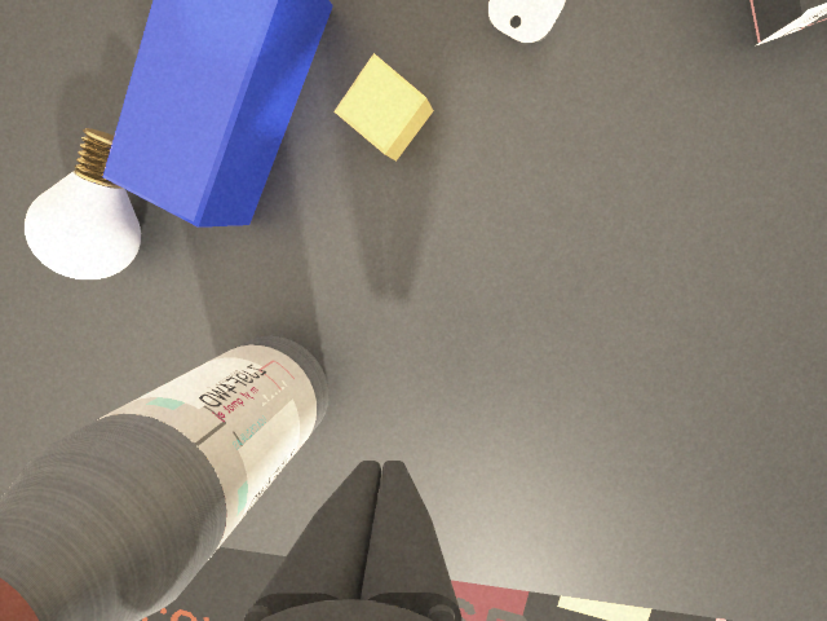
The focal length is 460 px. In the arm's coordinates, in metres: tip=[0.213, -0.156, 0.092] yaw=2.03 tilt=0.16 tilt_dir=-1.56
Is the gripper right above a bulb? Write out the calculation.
Bulb: pixel (84, 219)
Spot straight below the gripper: (404, 424)
Gap right in the image ≈ -0.111 m
Gap up in the image ≈ 0.089 m
Image right, in the arm's axes = (cos(yaw), sin(yaw)) = (cos(2.03), sin(2.03)) = (-0.443, 0.896)
Image up, in the arm's axes = (-sin(yaw), cos(yaw)) = (-0.896, -0.443)
Move = gap right · image right + gap up · image up = -0.111 · (-0.443, 0.896) + 0.089 · (-0.896, -0.443) = (-0.031, -0.139) m
Goal = tip + move = (0.213, -0.156) + (-0.031, -0.139) = (0.182, -0.295) m
Distance to move = √((-0.031)² + (-0.139)²) = 0.142 m
Lined up (within 0.02 m)? 0.142 ≥ 0.02, so no
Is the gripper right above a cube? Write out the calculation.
Cube: pixel (384, 108)
Spot straight below the gripper: (404, 424)
Gap right in the image ≈ 0.001 m
Gap up in the image ≈ 0.123 m
Image right, in the arm's axes = (cos(yaw), sin(yaw)) = (cos(2.03), sin(2.03)) = (-0.443, 0.896)
Image up, in the arm's axes = (-sin(yaw), cos(yaw)) = (-0.896, -0.443)
Move = gap right · image right + gap up · image up = 0.001 · (-0.443, 0.896) + 0.123 · (-0.896, -0.443) = (-0.111, -0.054) m
Goal = tip + move = (0.213, -0.156) + (-0.111, -0.054) = (0.102, -0.210) m
Distance to move = √((-0.111)² + (-0.054)²) = 0.123 m
Lined up (within 0.02 m)? 0.123 ≥ 0.02, so no
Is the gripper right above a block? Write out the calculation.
Block: pixel (212, 104)
Spot straight below the gripper: (404, 424)
Gap right in the image ≈ -0.052 m
Gap up in the image ≈ 0.124 m
Image right, in the arm's axes = (cos(yaw), sin(yaw)) = (cos(2.03), sin(2.03)) = (-0.443, 0.896)
Image up, in the arm's axes = (-sin(yaw), cos(yaw)) = (-0.896, -0.443)
Move = gap right · image right + gap up · image up = -0.052 · (-0.443, 0.896) + 0.124 · (-0.896, -0.443) = (-0.088, -0.102) m
Goal = tip + move = (0.213, -0.156) + (-0.088, -0.102) = (0.125, -0.258) m
Distance to move = √((-0.088)² + (-0.102)²) = 0.135 m
Lined up (within 0.02 m)? 0.135 ≥ 0.02, so no
